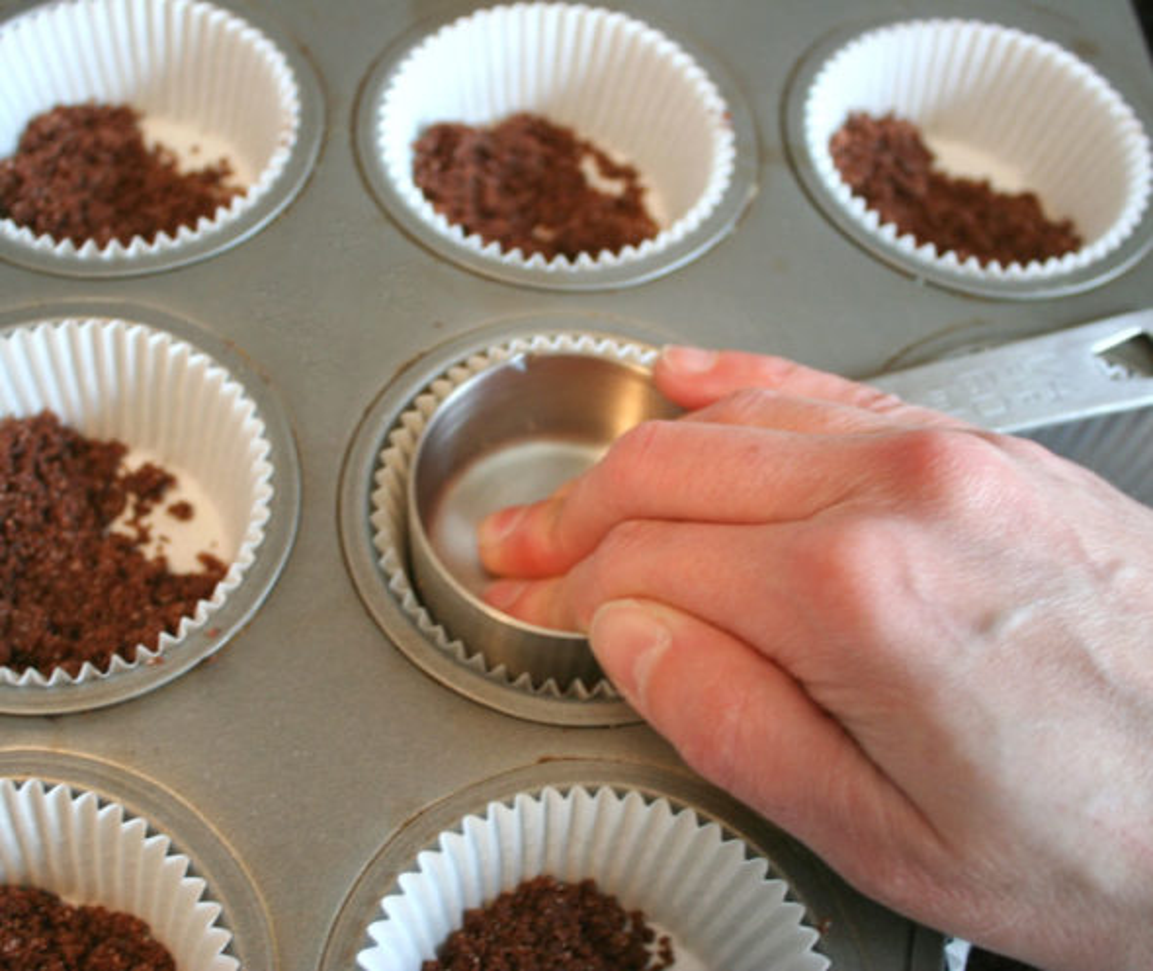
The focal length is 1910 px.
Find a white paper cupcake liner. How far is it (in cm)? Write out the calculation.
Pixel: (397, 499)
Opposite edges: (444, 651), (491, 346)
Size in the image = sqrt((491 - 444)**2 + (651 - 346)**2) = 309 px
Physical size ~ 5.5 cm
Depth = focal length * physical size / size in the image = 1910 * 5.5 / 309 = 34.0 cm
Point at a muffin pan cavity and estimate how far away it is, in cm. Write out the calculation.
Pixel: (471, 475)
Opposite edges: (456, 686), (518, 335)
Size in the image = sqrt((518 - 456)**2 + (686 - 335)**2) = 356 px
Physical size ~ 6.5 cm
Depth = focal length * physical size / size in the image = 1910 * 6.5 / 356 = 34.9 cm
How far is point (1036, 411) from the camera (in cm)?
34.0
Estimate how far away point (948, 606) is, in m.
0.263
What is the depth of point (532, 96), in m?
0.417
